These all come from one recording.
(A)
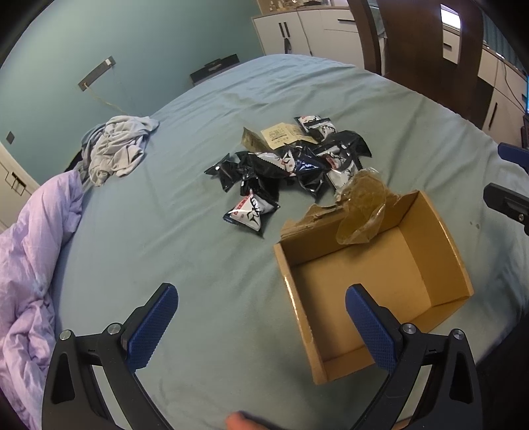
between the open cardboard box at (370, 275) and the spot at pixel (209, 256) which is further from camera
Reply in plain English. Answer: That would be the spot at pixel (209, 256).
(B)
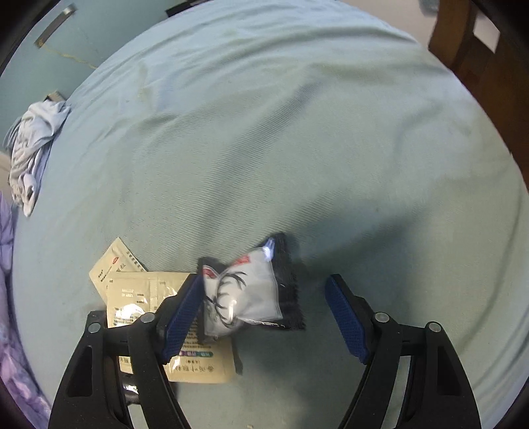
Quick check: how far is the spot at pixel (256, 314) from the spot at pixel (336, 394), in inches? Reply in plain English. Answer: It comes to 2.9 inches.
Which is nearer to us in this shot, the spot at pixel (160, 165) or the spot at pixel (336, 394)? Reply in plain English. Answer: The nearer one is the spot at pixel (336, 394).
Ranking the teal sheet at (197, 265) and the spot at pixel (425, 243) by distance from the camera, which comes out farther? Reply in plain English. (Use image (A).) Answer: The teal sheet at (197, 265) is farther.
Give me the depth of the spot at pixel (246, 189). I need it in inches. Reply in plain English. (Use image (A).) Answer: Roughly 11.6 inches from the viewpoint.
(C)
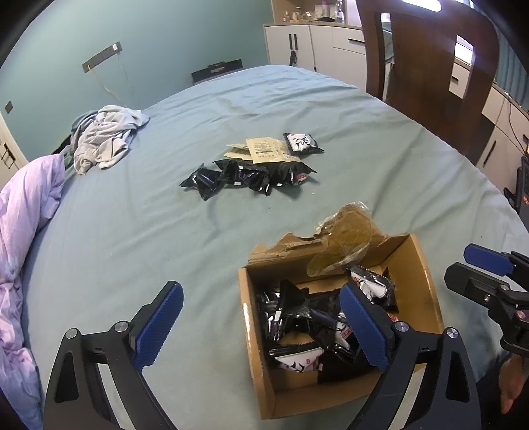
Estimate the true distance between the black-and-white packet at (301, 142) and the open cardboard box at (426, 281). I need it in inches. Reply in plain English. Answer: Just about 11.2 inches.
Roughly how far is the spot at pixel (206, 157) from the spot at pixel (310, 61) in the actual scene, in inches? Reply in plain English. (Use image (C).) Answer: Approximately 52.3 inches.
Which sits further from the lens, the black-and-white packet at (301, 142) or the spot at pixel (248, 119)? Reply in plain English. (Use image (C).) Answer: The spot at pixel (248, 119) lies farther out.
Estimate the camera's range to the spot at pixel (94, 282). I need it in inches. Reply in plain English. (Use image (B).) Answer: Roughly 5.2 inches from the viewpoint.
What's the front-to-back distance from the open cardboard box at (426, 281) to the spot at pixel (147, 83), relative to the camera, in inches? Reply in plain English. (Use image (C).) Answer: by 39.2 inches
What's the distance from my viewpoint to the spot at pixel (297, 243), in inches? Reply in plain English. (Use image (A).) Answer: The spot at pixel (297, 243) sits about 7.5 inches away.
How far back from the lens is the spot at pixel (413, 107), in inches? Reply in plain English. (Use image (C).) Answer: 16.3 inches, roughly.
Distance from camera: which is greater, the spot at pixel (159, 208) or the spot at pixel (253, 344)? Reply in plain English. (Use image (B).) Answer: The spot at pixel (159, 208) is farther.
